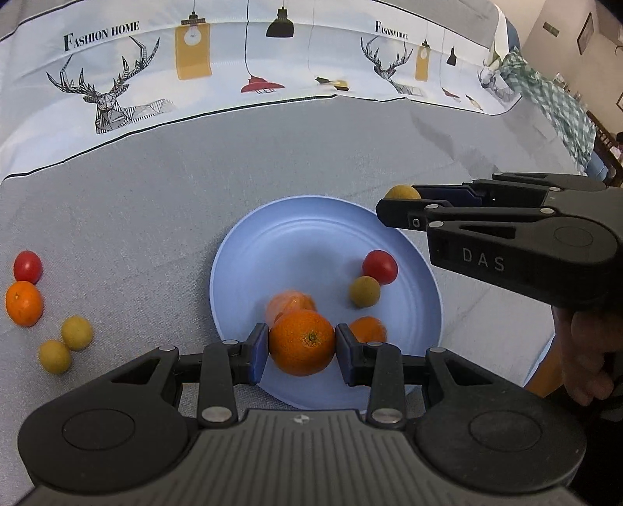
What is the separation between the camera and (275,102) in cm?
40.8

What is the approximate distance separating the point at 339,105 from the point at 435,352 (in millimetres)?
466

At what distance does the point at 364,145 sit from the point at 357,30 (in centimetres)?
35.6

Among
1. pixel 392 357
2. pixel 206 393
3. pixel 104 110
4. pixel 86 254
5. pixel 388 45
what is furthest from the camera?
pixel 388 45

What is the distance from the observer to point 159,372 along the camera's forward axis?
7.5 cm

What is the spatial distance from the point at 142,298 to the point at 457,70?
105.0 cm

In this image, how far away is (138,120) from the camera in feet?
1.055

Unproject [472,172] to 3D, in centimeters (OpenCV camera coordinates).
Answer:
(31.1, -16.6, 45.5)

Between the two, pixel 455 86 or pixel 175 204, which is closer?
pixel 175 204

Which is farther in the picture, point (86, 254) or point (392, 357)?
point (86, 254)

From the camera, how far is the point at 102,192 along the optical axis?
0.249 metres

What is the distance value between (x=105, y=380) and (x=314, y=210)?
238 millimetres

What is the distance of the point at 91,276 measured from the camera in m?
0.203

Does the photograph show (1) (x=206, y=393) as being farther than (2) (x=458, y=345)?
No

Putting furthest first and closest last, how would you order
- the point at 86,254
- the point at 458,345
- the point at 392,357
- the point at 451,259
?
the point at 458,345
the point at 86,254
the point at 451,259
the point at 392,357

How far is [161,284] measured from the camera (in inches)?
8.67

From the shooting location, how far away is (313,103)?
1.414ft

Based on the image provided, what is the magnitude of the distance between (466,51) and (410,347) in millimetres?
1005

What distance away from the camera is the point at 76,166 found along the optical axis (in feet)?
0.844

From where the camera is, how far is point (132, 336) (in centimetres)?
19.0

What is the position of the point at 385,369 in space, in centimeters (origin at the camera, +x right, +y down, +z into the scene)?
(2.5, 3.4, 8.4)

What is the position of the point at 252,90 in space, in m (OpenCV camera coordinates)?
(-0.086, -0.282, 0.415)

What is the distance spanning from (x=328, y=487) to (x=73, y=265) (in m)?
0.269
